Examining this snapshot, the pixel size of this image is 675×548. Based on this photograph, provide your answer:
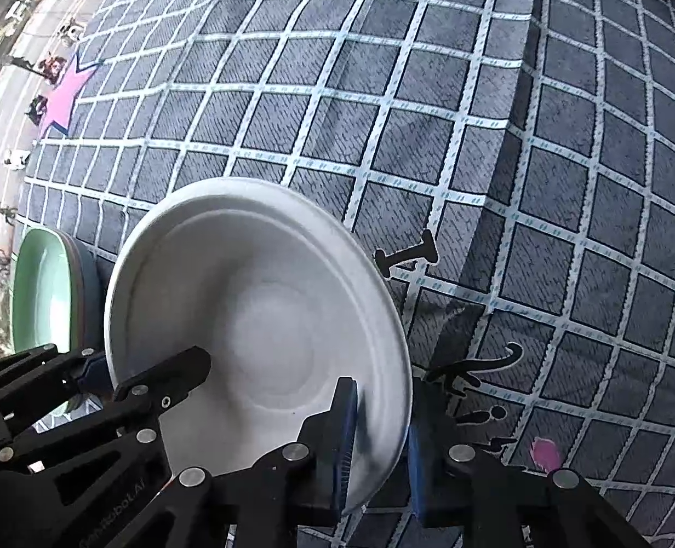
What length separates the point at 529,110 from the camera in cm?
13.8

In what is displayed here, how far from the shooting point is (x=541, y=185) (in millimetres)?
138

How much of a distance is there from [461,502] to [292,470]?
0.040 metres

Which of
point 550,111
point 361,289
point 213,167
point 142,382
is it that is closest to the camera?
point 361,289

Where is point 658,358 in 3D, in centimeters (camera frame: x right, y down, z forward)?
(17.3, 4.3, 11.7)

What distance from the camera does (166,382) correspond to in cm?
12.2

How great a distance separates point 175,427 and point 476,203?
0.573 ft

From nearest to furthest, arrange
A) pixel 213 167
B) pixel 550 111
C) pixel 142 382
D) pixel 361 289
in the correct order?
pixel 361 289 → pixel 142 382 → pixel 550 111 → pixel 213 167

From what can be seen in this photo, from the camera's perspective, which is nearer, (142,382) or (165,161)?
(142,382)

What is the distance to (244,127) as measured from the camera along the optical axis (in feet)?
0.585

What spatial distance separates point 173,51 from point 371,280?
0.247m

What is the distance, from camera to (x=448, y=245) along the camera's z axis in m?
0.147

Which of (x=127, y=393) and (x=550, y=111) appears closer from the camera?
(x=127, y=393)

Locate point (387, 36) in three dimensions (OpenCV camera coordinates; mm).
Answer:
(24, -137, 158)

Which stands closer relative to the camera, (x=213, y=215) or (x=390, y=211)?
(x=213, y=215)

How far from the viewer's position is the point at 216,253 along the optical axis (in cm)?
13.8

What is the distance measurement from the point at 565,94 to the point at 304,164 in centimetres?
14.7

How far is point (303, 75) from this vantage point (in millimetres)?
169

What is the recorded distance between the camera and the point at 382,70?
159 mm

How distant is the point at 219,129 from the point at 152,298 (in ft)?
0.351

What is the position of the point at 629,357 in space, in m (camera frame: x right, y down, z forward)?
(0.151, 0.041, 0.123)

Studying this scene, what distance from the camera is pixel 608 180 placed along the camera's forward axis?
0.128 m

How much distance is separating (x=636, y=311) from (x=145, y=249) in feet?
0.768
